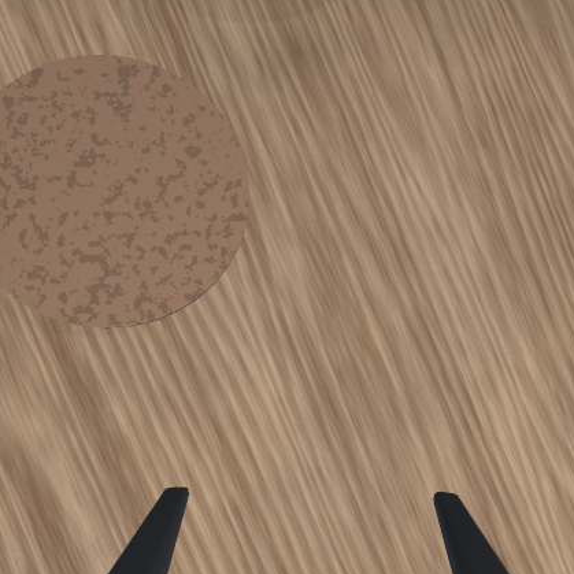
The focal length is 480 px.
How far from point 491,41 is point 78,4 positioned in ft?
0.544

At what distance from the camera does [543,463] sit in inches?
7.56

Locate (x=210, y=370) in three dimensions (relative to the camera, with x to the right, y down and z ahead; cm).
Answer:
(-2.8, 3.1, 17.9)

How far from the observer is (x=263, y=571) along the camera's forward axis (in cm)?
17.4

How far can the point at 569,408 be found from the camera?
19.6cm

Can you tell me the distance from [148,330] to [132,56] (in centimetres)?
10.3

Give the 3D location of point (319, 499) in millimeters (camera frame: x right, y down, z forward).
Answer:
(12, 80, 179)

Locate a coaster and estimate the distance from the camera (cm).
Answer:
(103, 191), 17.7 cm

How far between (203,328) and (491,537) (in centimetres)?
14.1

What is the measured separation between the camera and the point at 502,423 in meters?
0.191

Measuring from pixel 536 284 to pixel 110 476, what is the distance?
0.600 ft

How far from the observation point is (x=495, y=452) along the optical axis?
190mm

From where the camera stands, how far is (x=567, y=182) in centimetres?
20.6

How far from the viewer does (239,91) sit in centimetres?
19.1

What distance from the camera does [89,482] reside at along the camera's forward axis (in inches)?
6.67
